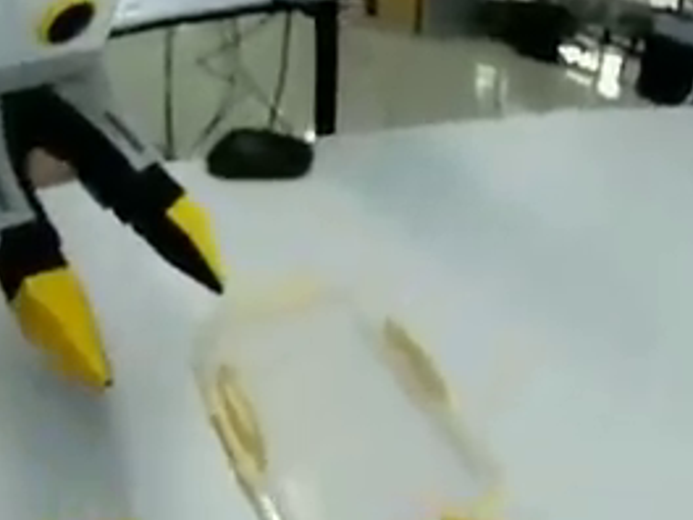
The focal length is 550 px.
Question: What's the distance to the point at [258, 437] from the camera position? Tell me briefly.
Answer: The distance between the lens and the point at [258, 437] is 26.2 centimeters.

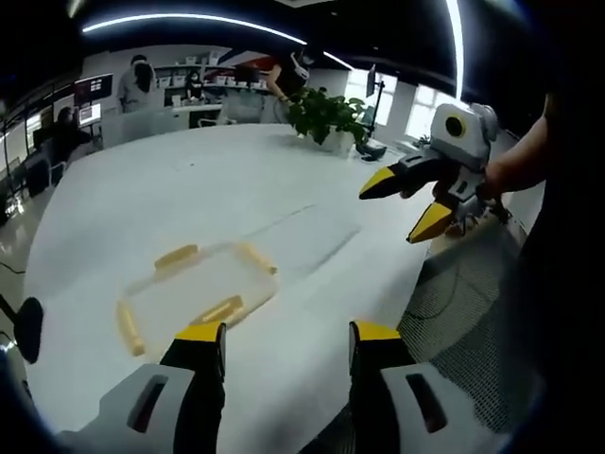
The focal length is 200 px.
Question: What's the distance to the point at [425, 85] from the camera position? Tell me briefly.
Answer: The distance between the lens and the point at [425, 85] is 363.4 centimeters.

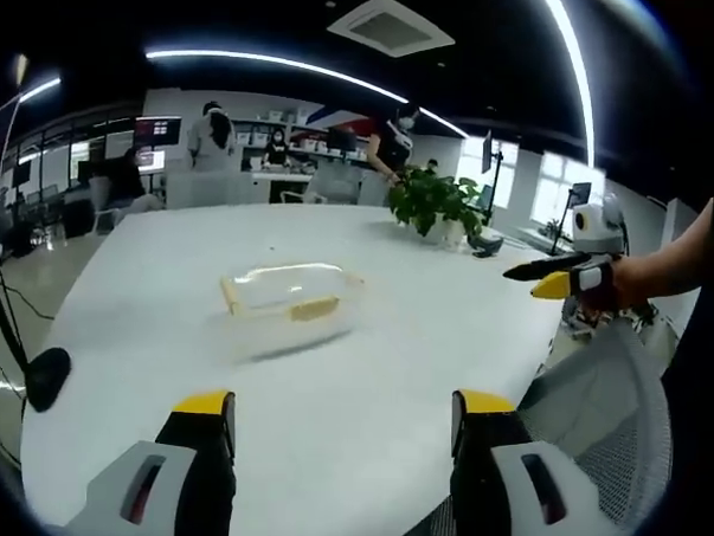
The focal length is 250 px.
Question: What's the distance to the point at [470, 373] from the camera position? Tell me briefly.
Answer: The distance between the lens and the point at [470, 373] is 30.5 centimeters.

